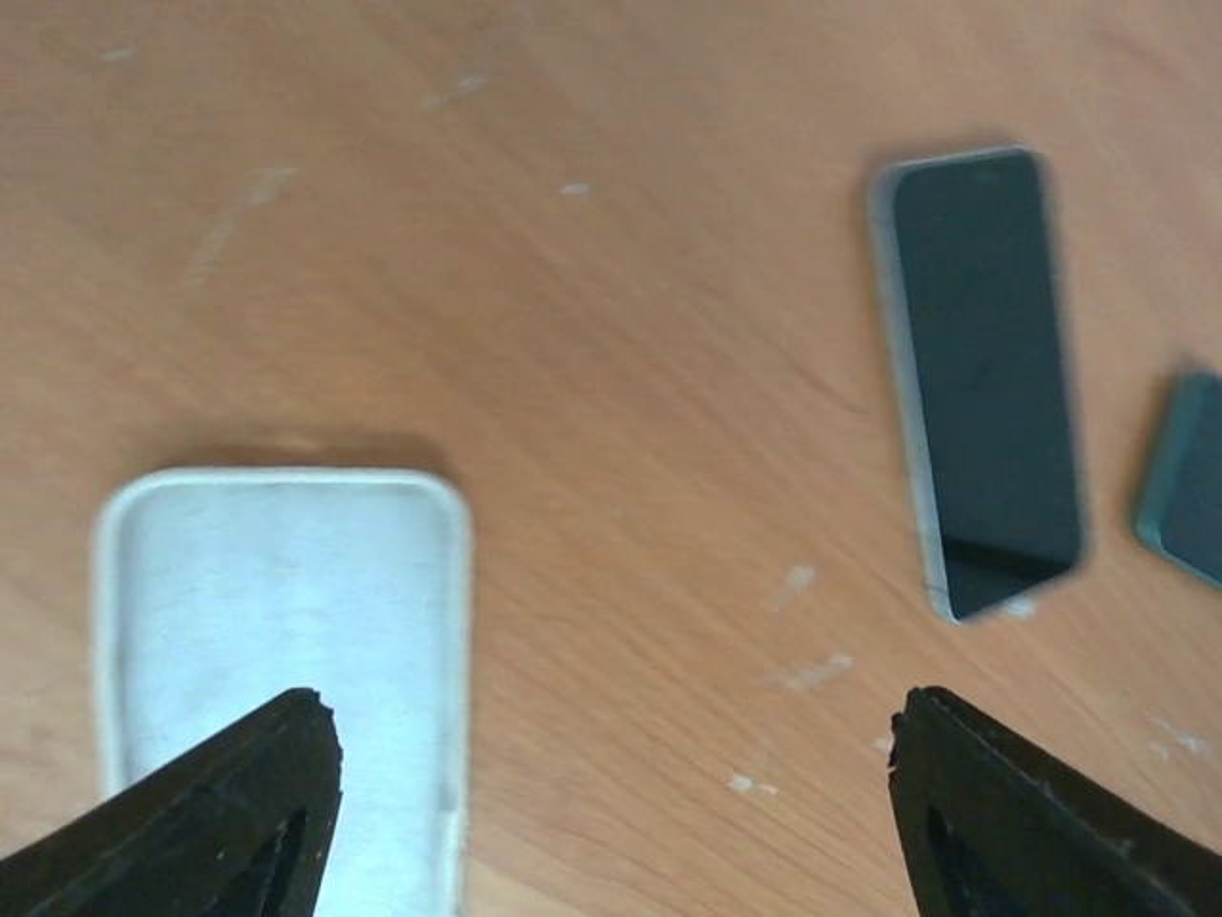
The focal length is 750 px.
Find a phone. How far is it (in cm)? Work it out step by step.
Location: (965, 256)
Opposite edges: (951, 155), (1019, 594)
Size in the image = sqrt((1019 - 951)^2 + (594 - 155)^2) = 444 px
Physical size ≈ 14.6 cm
Depth = focal length * physical size / size in the image = 750 * 14.6 / 444 = 24.7 cm
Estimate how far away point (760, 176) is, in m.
0.216
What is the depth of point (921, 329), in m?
0.232
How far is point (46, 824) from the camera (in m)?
0.160
